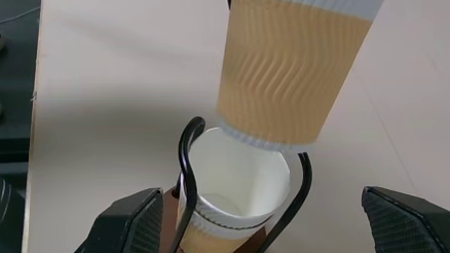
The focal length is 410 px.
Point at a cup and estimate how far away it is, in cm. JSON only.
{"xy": [304, 3], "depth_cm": 16.4}
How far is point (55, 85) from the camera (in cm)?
40.7
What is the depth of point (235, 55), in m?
0.19
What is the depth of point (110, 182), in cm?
36.5
